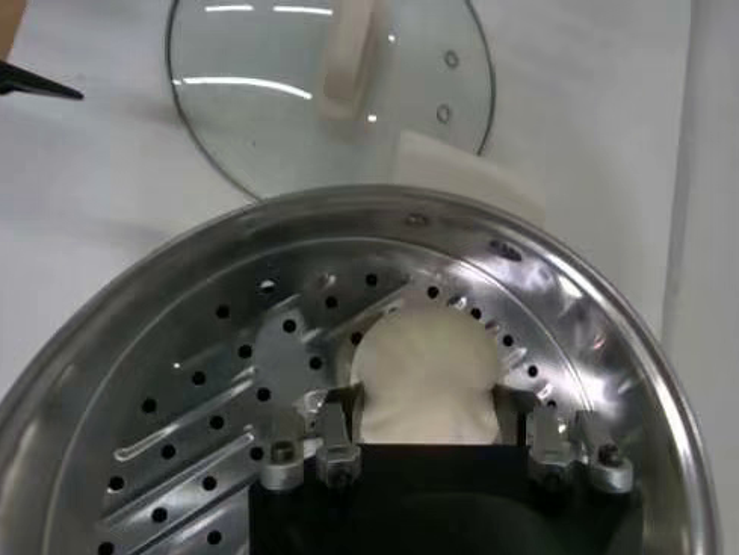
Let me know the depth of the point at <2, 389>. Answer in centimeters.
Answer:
Depth: 36.2 centimeters.
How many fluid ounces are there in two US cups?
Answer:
16 fluid ounces
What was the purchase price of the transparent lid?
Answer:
The price of the lid cannot be determined from the photo.
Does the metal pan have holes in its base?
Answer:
Yes, it does.
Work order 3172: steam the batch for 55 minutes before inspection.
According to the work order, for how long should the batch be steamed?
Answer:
The batch should be steamed for 55 minutes.
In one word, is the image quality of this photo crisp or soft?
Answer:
Soft
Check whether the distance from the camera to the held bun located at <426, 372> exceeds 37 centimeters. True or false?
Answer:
False
